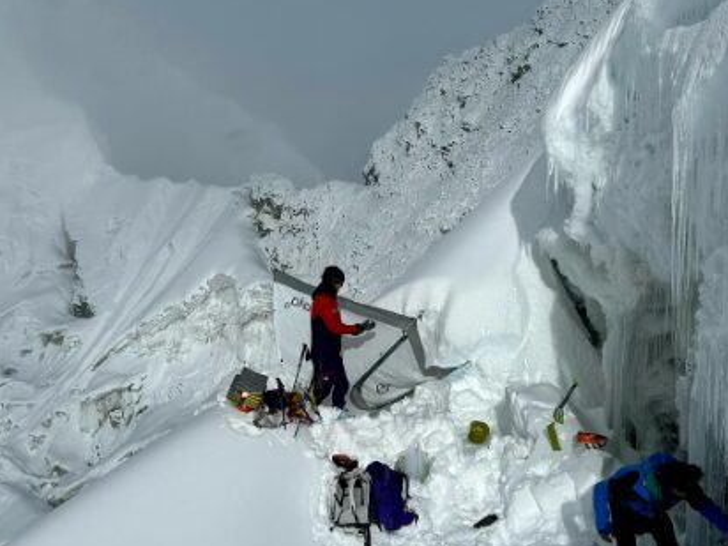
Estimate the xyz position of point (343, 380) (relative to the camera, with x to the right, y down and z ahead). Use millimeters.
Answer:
(-215, 1128, 8004)

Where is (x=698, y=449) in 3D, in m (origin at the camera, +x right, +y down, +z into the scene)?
(2.53, 1.34, 5.82)

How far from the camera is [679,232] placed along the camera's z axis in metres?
5.95

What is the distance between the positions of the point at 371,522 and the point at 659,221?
11.5 feet

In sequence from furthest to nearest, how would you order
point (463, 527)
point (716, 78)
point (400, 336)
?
1. point (400, 336)
2. point (463, 527)
3. point (716, 78)

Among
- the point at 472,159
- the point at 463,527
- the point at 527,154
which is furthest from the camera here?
the point at 472,159

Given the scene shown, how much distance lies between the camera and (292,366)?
9.13m

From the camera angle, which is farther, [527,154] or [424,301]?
[527,154]

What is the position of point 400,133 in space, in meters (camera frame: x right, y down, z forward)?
(1.23, -4.76, 26.56)

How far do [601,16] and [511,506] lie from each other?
19.8 meters

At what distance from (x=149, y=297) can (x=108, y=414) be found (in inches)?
217

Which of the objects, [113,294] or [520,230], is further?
[113,294]

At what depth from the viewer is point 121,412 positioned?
88.0ft

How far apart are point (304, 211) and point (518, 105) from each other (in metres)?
10.0

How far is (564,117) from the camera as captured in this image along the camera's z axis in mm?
7381

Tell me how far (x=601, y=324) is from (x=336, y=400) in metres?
2.88

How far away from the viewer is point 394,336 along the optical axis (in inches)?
317

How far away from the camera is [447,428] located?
24.2 feet

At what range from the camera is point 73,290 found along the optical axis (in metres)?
33.4

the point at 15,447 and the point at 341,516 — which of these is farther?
the point at 15,447

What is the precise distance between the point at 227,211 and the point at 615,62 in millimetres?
26388

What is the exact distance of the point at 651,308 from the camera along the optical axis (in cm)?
731

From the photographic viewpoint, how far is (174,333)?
2762cm
